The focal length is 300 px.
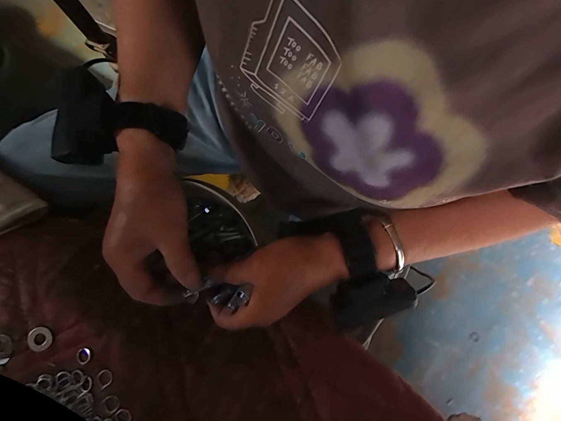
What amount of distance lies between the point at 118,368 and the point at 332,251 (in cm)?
21.5

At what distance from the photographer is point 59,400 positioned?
258 millimetres

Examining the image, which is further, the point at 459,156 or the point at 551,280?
the point at 551,280

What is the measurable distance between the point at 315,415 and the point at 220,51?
12.03 inches

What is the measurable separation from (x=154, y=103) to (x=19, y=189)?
0.721 feet

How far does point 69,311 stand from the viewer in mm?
275

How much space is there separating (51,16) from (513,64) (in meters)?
1.278

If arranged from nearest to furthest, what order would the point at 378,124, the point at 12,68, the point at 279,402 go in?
the point at 378,124
the point at 279,402
the point at 12,68

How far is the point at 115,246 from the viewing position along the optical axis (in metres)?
0.220

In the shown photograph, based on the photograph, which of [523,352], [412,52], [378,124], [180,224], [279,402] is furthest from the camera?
[523,352]

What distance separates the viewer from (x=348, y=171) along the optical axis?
213mm

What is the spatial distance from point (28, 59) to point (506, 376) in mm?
1588

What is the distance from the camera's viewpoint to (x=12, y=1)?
2.971 ft

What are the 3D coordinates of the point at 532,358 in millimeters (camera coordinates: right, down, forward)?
(587, 345, 689)

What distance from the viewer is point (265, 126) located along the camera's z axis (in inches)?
9.55

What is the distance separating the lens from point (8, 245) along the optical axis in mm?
296

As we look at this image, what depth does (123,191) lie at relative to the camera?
0.731 feet

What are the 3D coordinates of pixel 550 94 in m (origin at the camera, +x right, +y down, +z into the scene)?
(0.130, -0.056, 0.142)

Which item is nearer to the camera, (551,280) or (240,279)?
(240,279)

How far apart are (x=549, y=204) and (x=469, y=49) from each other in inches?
5.78

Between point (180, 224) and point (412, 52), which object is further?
point (180, 224)

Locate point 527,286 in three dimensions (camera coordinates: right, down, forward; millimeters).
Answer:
(606, 186, 725)

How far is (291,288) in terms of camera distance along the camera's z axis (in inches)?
9.62
